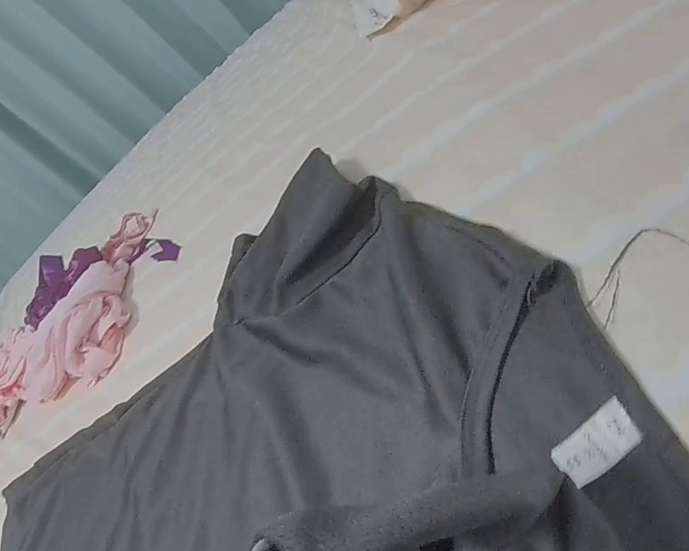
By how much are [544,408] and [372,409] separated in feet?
0.29

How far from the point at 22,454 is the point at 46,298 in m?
0.23

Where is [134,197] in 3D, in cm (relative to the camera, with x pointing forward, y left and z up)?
(83.7, 41.1, 15.8)

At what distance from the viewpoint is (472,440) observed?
0.600 ft

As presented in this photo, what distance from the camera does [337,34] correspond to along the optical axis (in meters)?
0.62

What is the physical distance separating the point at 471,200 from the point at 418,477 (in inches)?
6.42

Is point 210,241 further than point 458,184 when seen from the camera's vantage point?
Yes

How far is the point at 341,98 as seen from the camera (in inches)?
18.79

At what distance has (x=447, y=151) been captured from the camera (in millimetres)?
314

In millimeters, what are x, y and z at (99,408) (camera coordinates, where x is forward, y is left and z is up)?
(421, 254, -138)

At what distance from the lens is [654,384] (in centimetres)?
15.6

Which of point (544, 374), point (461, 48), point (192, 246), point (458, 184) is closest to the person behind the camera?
point (544, 374)

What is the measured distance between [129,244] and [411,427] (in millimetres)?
547

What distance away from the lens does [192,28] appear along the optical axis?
1347mm

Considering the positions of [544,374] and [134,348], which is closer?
[544,374]

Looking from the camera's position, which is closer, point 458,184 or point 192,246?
point 458,184

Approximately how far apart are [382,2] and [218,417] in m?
0.49

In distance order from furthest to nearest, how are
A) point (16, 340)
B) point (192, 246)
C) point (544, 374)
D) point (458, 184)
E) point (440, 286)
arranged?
point (16, 340), point (192, 246), point (458, 184), point (440, 286), point (544, 374)

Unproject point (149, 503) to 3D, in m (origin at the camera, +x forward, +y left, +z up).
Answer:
(0.279, 0.135, -0.160)

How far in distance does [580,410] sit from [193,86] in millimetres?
1614

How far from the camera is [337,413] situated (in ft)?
0.79

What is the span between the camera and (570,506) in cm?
13.8

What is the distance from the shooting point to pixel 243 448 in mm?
263
